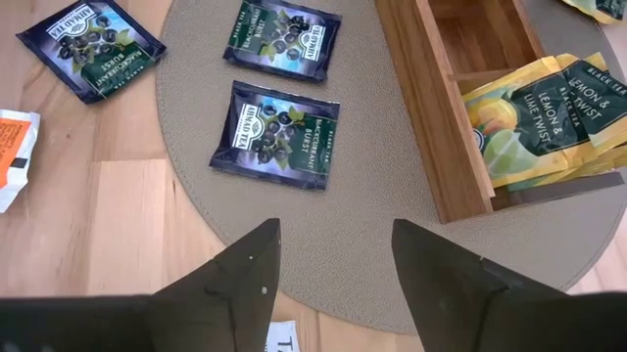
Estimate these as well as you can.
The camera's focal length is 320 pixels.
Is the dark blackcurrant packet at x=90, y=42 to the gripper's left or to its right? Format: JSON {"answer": "left"}
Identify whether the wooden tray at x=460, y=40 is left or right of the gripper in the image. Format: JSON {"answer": "right"}
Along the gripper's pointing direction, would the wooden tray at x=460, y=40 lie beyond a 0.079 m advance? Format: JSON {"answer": true}
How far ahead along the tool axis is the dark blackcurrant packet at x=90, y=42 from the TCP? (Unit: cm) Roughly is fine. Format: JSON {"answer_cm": 14}
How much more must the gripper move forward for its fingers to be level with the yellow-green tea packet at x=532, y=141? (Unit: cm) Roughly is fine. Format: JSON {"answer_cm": 8}
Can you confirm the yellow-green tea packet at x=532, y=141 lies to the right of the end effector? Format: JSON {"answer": true}
